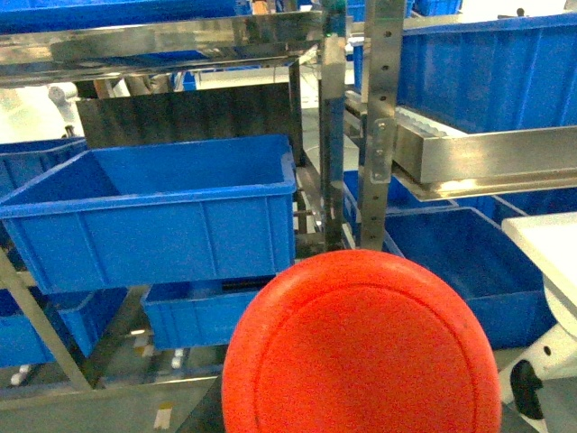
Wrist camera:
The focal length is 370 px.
Depth to the point at (108,240), please. I need it in cm. Roughly 57.4 centimetres from the viewpoint.
Roughly how far is the point at (515,133) from the point at (69,307) in the actual scene? I need it in cm. Somewhere around 114.4 centimetres.
please estimate depth for the point at (144,14)
I need it in cm. Estimated at 51.9 centimetres.
Determine the distance from the point at (404,395) to the point at (286,154). I need it in cm. Approximately 64.7 centimetres.
which is deeper the point at (515,133) or the point at (404,395) The point at (515,133) is the more distant one.
Find the depth of the point at (286,154). I need it in cm. It's 69.8 centimetres away.
How far off is the point at (517,167) from whoever took this picture? I need it in cm. I'd estimate 56.3 centimetres.
Report the depth value at the point at (69,307). I need it in cm. Around 102.8 centimetres.
